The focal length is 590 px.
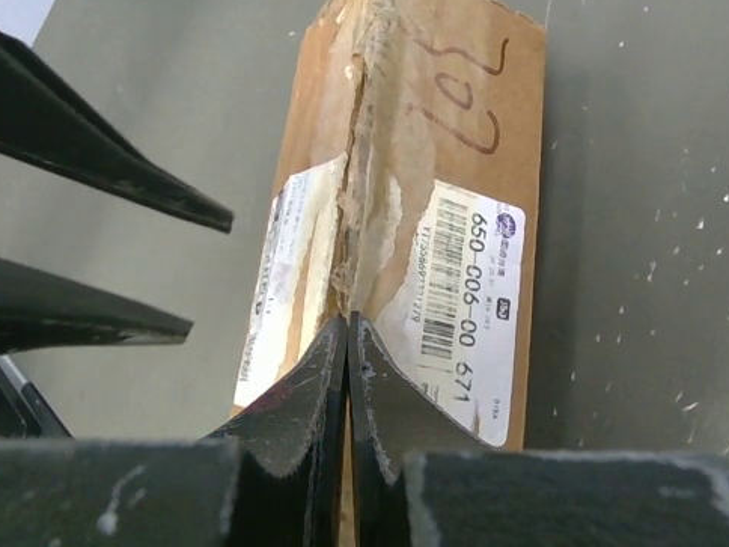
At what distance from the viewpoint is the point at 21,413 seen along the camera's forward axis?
0.40 m

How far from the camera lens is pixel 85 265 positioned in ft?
1.38

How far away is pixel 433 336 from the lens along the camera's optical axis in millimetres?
170

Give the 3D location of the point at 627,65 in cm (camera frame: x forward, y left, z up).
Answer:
(22.8, -10.3, 8.2)

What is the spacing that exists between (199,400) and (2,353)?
7.57 inches

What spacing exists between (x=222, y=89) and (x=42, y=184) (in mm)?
219

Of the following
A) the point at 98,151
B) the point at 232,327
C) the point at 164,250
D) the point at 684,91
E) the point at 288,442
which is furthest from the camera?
the point at 164,250

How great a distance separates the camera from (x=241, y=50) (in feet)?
1.26

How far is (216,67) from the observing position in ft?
1.29

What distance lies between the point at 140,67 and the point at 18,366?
0.24 metres

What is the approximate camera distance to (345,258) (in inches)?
6.27

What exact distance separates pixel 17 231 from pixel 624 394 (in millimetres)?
495

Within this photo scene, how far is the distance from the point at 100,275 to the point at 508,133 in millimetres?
314

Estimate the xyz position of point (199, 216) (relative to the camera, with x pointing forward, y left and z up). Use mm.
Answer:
(153, 43, 15)

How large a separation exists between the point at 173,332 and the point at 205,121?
0.26m

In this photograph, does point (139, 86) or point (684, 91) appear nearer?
point (684, 91)

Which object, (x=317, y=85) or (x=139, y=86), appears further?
(x=139, y=86)

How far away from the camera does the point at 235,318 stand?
0.31 m

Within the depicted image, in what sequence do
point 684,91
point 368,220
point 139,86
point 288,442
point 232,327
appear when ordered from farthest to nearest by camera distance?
1. point 139,86
2. point 232,327
3. point 684,91
4. point 368,220
5. point 288,442

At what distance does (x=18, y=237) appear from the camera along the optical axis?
49.5 cm

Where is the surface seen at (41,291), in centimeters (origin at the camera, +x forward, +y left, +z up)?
(14.1, 7.7, -0.4)

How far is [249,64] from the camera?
14.72 inches

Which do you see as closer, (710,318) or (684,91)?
(710,318)
